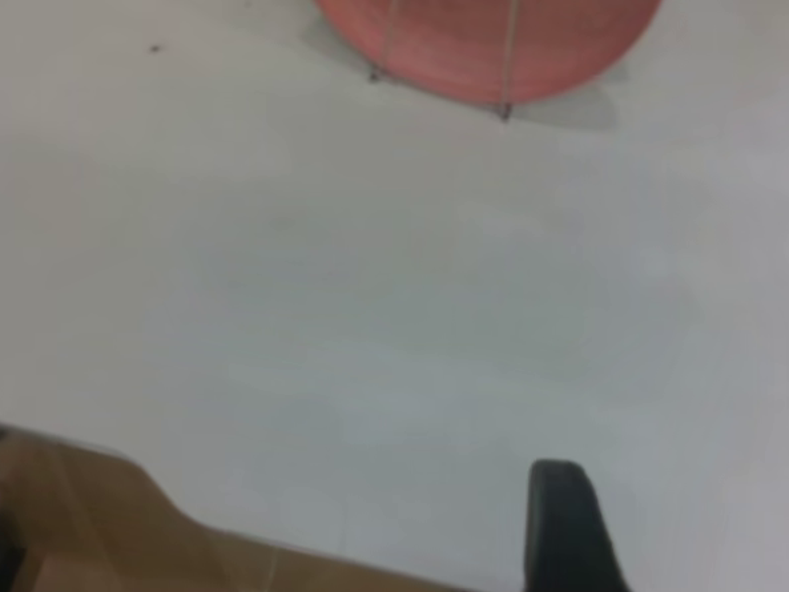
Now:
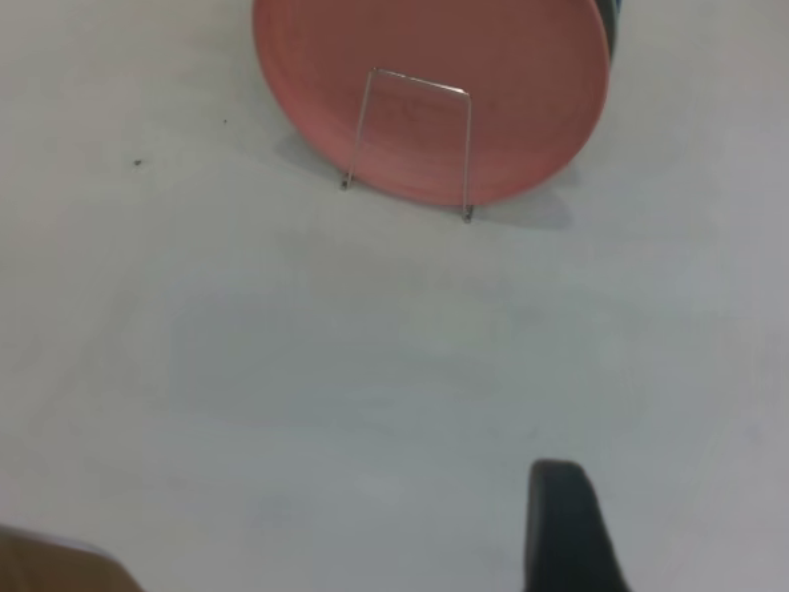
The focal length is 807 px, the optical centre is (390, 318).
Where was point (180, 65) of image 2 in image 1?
out of view
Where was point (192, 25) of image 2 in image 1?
out of view
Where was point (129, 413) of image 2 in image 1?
[150, 317]
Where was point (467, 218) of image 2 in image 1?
[504, 116]
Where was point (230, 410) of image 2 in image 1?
[252, 317]
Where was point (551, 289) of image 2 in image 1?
[590, 197]
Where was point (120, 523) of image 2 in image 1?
[142, 427]
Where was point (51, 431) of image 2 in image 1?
[71, 333]
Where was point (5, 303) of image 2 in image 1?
[22, 199]
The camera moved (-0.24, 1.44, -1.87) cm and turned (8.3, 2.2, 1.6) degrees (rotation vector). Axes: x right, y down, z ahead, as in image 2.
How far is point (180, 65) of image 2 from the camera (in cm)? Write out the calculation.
Same point in image 1: out of view, so can't triangulate
Estimated depth ≈ 59.1 cm
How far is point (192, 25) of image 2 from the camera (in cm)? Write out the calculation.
Same point in image 1: out of view, so can't triangulate
Estimated depth ≈ 61.2 cm
